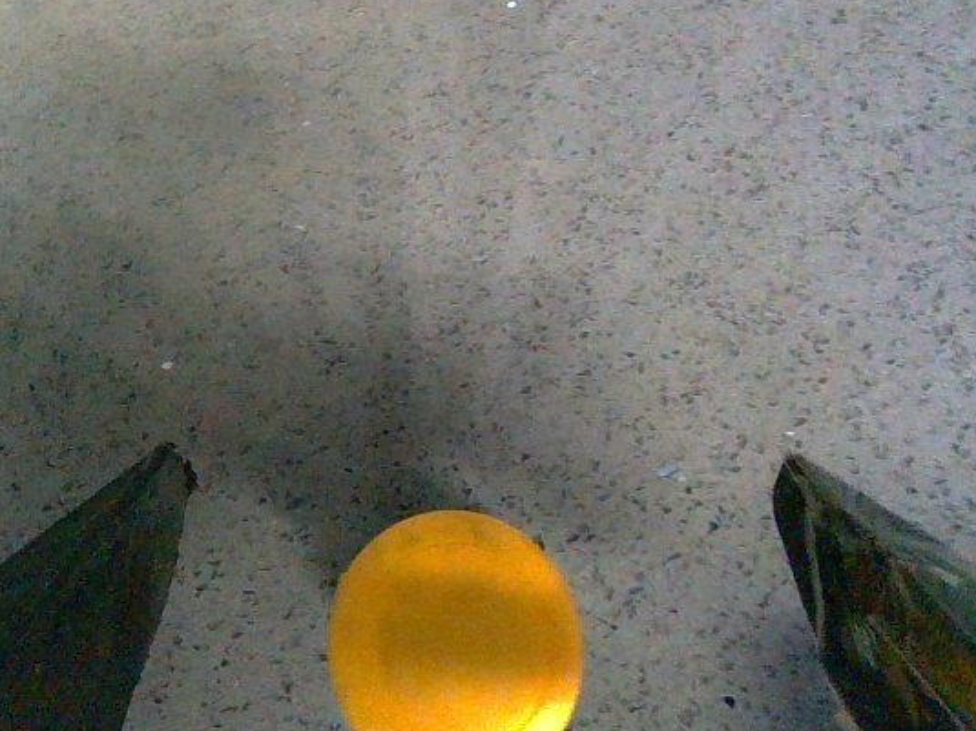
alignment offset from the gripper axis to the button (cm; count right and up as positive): (-0.2, -2.1)
